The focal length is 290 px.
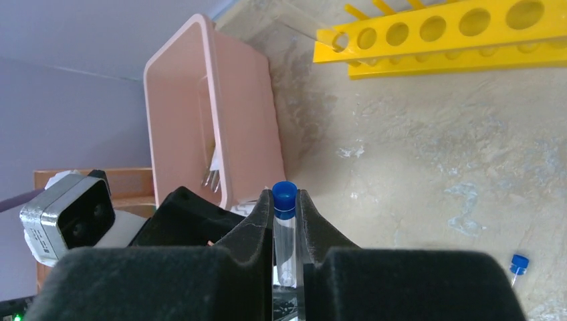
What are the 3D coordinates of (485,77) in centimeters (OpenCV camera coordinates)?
(20.8, -9.2, 30.3)

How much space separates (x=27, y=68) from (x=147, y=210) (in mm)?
459

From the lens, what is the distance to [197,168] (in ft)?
1.858

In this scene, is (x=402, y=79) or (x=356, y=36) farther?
(x=402, y=79)

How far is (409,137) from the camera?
0.358 m

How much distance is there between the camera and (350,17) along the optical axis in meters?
0.408

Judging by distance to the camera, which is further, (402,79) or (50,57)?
(50,57)

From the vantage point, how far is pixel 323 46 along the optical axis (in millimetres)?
330

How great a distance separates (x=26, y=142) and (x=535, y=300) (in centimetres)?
98.0

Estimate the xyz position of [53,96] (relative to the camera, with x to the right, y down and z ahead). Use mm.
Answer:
(-609, -178, 743)

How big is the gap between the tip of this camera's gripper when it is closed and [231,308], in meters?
0.106

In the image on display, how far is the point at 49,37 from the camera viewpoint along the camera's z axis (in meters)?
0.638

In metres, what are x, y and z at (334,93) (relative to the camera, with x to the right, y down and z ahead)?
(0.067, -0.106, 0.429)

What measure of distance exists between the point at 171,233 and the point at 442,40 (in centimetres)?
27.4

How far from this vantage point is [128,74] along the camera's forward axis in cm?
85.1

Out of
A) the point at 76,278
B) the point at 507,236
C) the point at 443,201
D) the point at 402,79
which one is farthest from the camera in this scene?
the point at 402,79

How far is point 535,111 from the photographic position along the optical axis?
277 millimetres

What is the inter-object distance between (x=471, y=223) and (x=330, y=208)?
18.4 centimetres

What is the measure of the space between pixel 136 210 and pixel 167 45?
16.82 inches

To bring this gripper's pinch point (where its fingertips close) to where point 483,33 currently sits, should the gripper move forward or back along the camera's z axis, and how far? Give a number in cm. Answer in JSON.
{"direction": "forward", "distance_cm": 7.9}

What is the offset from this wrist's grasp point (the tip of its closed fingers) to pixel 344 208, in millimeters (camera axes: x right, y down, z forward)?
(83, 48, 273)

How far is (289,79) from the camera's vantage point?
48.6 centimetres

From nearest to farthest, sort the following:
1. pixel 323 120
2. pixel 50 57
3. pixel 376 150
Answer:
pixel 376 150 < pixel 323 120 < pixel 50 57

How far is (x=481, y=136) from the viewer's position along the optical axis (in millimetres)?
307

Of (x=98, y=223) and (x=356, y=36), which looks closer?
(x=98, y=223)

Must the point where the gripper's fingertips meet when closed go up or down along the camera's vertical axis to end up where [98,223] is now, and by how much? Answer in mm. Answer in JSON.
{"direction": "down", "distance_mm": 25}

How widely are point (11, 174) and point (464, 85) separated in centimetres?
90.6
